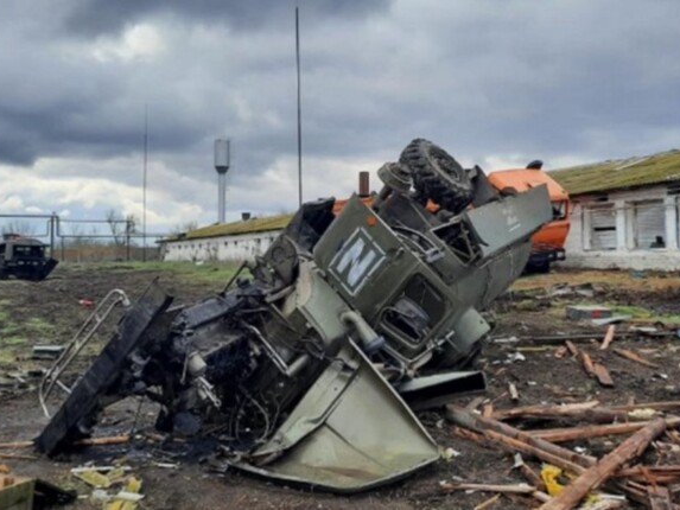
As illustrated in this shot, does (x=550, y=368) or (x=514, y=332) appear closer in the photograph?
(x=550, y=368)

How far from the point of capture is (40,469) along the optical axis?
558 centimetres

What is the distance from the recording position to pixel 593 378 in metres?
7.93

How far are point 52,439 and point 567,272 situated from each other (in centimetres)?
1830

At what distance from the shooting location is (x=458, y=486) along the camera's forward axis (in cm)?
484

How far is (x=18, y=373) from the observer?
9.56 m

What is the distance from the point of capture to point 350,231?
5957 mm

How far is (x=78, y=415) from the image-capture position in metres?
5.46

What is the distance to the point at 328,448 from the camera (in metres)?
5.05

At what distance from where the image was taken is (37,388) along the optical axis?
343 inches

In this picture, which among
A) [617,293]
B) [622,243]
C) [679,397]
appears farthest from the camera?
[622,243]

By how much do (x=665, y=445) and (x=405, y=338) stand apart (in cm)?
213

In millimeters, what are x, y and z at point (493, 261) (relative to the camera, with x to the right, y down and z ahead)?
(1447, 62, 7033)

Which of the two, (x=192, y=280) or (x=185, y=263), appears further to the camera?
(x=185, y=263)

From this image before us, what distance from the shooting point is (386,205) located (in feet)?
23.1

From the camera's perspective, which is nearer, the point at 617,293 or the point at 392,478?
the point at 392,478

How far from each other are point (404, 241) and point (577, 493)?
247cm

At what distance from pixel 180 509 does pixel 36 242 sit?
26.9 metres

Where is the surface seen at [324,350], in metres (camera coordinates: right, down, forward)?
(-0.12, 0.73, 5.70)

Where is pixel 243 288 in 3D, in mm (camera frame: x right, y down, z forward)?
(-812, 286, 6339)

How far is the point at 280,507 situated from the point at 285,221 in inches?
1416

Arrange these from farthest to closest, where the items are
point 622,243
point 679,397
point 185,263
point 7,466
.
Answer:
point 185,263 > point 622,243 > point 679,397 > point 7,466

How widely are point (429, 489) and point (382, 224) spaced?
81.2 inches
